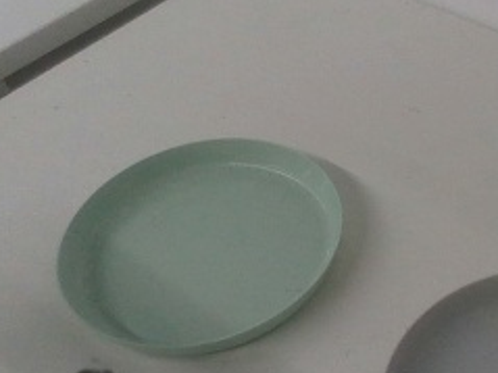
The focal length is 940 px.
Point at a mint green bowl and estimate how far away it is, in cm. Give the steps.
Pixel: (203, 236)
Endpoints: (61, 246), (336, 246)
Apparent size = 336 - 61 = 275 px
Physical size ≈ 18.1 cm
Distance from the camera = focal length × physical size / apparent size = 940 × 18.1 / 275 = 61.9 cm
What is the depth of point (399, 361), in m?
0.533
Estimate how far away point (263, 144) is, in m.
0.664
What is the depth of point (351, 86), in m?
0.725
